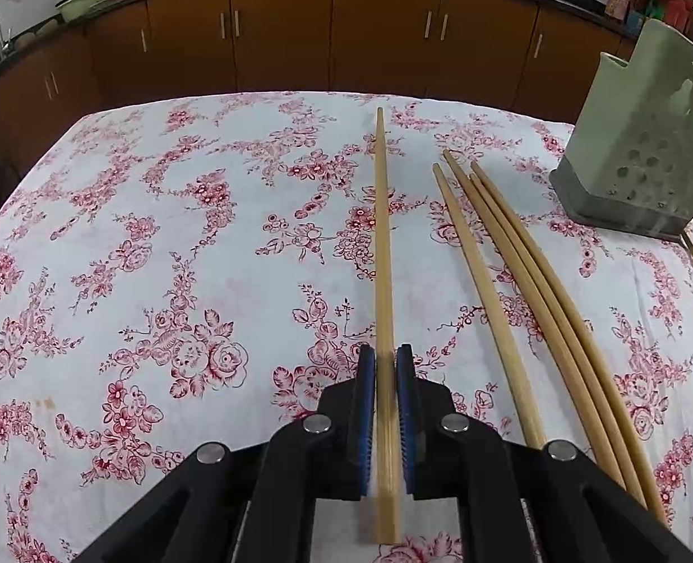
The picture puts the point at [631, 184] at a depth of 0.16 m.
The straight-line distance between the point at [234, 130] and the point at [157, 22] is 1.34 m.
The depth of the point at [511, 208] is 0.19 m.
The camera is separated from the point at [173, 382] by 0.12 m.
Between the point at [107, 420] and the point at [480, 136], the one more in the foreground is the point at [107, 420].
